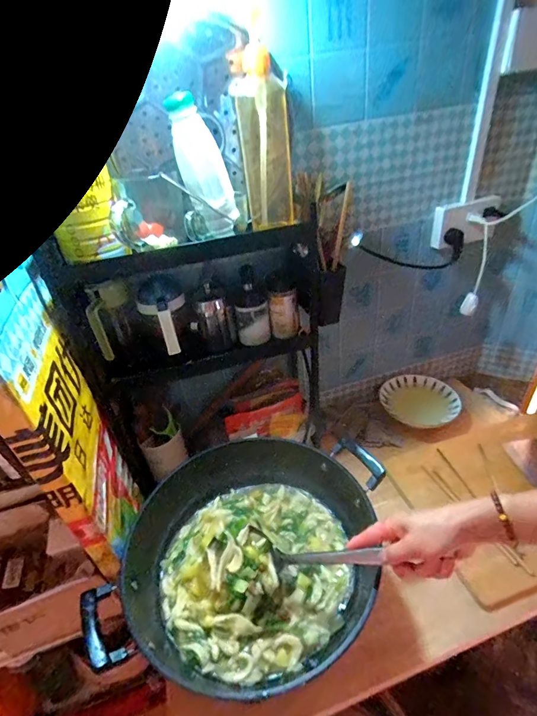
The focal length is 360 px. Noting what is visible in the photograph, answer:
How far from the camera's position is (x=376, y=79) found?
692 millimetres

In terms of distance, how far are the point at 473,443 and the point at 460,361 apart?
33.3cm

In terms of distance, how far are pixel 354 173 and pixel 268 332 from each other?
0.379 meters

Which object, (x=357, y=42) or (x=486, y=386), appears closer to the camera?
(x=357, y=42)

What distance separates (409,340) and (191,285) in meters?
0.687

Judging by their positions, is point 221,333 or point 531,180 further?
point 531,180

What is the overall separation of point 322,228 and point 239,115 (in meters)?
0.253

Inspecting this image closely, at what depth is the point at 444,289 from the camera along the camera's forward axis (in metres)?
0.959

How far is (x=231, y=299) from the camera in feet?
2.304

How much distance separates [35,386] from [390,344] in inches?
35.64

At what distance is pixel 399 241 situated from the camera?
0.898 m

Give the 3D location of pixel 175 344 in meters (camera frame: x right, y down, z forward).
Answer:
(-0.159, -0.023, 0.623)

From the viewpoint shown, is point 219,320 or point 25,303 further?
point 219,320

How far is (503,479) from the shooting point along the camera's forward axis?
2.621ft

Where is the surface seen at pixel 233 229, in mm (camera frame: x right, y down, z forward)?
(-57, -213, 599)

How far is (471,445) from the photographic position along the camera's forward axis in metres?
0.885

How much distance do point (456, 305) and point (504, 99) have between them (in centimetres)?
48.6

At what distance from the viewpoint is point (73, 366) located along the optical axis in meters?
0.568

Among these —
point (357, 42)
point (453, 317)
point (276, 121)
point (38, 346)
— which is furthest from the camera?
point (453, 317)

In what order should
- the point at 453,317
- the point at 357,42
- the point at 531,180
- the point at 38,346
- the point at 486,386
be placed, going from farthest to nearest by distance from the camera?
the point at 486,386
the point at 453,317
the point at 531,180
the point at 357,42
the point at 38,346

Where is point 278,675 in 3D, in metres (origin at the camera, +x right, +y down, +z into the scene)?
(0.013, 0.421, 0.481)

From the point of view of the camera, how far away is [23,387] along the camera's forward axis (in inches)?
14.70

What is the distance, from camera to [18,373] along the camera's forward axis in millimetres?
373
